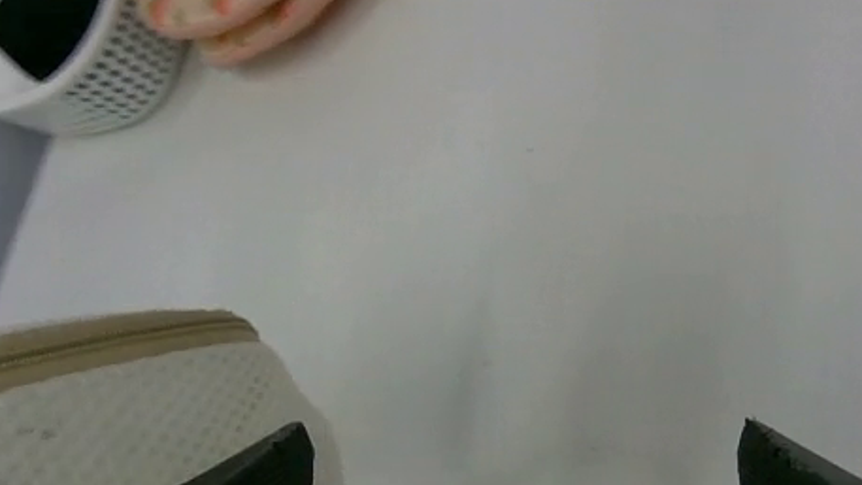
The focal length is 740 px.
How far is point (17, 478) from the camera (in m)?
0.159
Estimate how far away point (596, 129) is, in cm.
44.2
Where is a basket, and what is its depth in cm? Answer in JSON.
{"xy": [121, 70], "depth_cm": 59.6}
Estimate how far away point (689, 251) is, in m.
0.394
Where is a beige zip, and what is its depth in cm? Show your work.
Position in the image: (25, 357)
Opposite edges: (83, 320), (93, 368)
Size in pixels = √((93 - 83)² + (368 - 320)²) = 49 px
Actual size ≈ 1.2 cm
Distance from the camera = focal length × actual size / size in pixels = 740 × 1.2 / 49 = 18.1 cm
